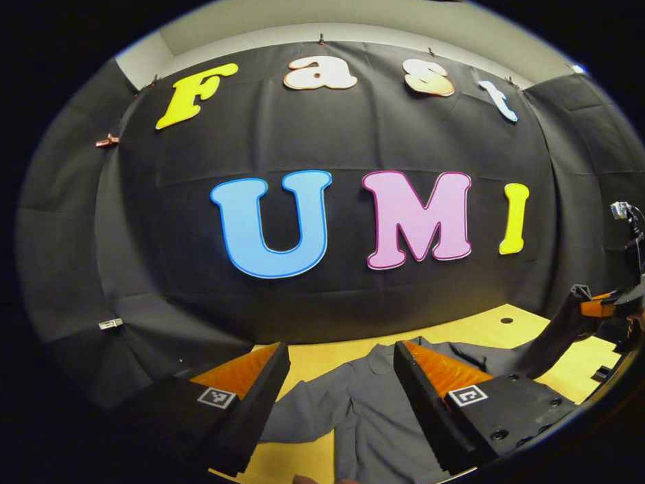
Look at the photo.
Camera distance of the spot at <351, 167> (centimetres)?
58 centimetres.
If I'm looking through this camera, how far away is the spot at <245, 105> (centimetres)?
53 centimetres.
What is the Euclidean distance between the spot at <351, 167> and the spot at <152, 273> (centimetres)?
76 centimetres.
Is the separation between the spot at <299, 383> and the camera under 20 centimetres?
No.
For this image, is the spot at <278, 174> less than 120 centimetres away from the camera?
Yes.
